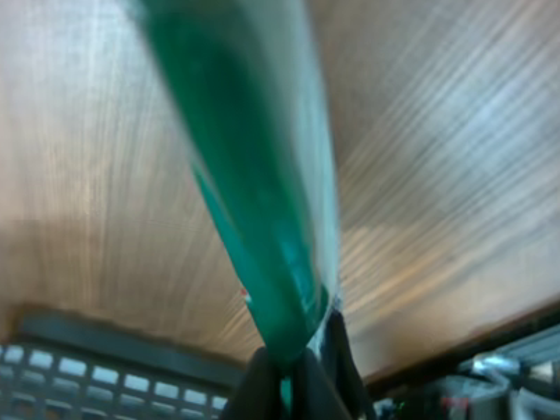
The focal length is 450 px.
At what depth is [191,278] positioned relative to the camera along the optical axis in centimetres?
39.5

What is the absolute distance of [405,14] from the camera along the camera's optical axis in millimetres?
177

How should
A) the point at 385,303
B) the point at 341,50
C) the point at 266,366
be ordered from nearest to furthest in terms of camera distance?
the point at 266,366 < the point at 341,50 < the point at 385,303

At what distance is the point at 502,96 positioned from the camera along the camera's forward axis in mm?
203

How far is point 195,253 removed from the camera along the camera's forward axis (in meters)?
0.36

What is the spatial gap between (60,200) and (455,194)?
265 mm

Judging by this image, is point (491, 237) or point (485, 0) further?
point (491, 237)

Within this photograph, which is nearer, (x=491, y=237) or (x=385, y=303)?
(x=491, y=237)

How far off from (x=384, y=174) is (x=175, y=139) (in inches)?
4.71

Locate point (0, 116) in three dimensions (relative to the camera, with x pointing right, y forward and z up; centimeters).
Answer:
(-15.9, 25.6, 5.3)

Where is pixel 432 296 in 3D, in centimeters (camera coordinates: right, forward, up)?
(12.6, 37.1, -7.2)

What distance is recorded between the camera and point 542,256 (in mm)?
304

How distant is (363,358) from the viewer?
0.51 metres

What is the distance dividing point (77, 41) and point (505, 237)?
271mm

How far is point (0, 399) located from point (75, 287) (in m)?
0.14

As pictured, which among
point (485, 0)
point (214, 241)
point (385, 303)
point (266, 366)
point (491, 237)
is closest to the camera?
point (266, 366)

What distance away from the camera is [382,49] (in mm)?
191

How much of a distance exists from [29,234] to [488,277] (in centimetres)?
36.2

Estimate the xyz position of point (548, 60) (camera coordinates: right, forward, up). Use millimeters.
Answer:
(113, 185, 63)

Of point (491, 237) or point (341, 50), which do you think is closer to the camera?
point (341, 50)

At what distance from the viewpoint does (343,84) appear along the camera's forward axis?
0.21m

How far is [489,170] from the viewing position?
242 millimetres

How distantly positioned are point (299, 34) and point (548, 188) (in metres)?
0.17
